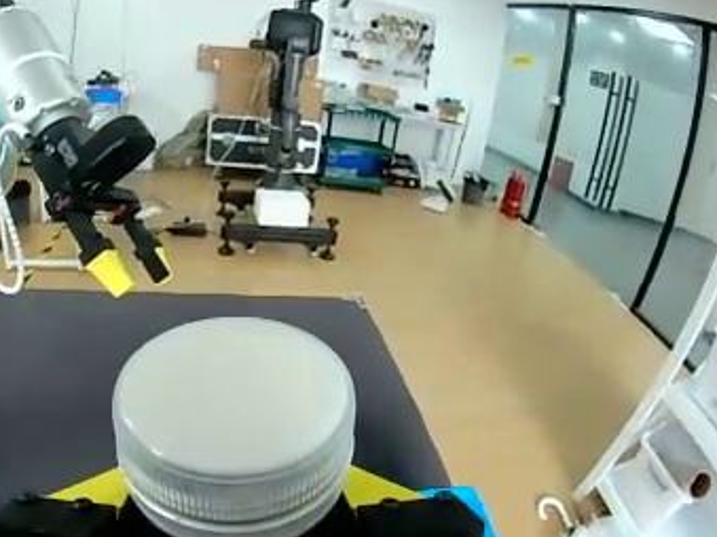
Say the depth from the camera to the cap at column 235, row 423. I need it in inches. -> 2.7
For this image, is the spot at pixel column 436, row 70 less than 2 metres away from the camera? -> No.
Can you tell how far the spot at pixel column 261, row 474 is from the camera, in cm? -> 6.3
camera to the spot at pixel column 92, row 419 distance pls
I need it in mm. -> 419
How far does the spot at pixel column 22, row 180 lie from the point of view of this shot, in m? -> 2.247
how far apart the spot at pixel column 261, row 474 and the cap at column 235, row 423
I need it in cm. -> 1.0
